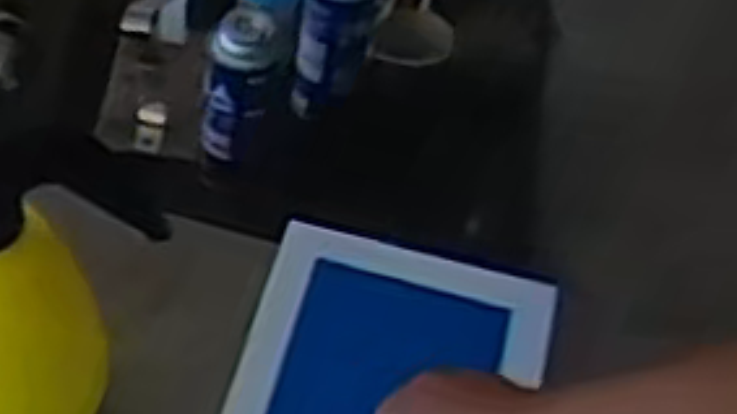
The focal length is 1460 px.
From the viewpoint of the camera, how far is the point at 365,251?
1.080 meters

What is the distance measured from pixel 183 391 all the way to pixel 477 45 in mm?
539

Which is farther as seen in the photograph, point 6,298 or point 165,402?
point 165,402

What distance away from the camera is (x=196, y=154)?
135.0 centimetres

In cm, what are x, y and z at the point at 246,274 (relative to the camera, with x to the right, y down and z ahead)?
(-8.7, 4.8, 103.3)

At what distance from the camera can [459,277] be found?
1.082 metres

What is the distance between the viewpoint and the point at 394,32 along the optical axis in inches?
52.47

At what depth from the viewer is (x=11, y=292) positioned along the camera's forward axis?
0.804 metres

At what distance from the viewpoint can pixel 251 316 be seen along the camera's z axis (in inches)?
40.08

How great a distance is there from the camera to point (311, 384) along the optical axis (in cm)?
101.2

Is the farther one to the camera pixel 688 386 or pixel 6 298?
pixel 6 298

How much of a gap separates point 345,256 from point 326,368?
93mm

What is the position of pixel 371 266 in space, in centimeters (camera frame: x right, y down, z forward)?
(0.1, 4.4, 107.3)

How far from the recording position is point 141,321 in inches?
38.73

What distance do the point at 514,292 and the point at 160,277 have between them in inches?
10.23

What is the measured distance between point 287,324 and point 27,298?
257mm

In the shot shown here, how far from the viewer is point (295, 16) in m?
1.339

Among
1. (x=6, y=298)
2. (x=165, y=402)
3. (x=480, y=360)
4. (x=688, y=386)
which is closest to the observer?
(x=688, y=386)

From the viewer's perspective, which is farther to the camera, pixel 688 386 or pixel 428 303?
pixel 428 303

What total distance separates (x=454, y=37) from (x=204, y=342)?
472 mm

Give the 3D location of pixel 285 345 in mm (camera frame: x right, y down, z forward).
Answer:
(-58, 96, 1018)

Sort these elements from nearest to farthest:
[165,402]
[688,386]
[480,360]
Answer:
[688,386]
[165,402]
[480,360]

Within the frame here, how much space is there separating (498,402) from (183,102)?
0.644 meters
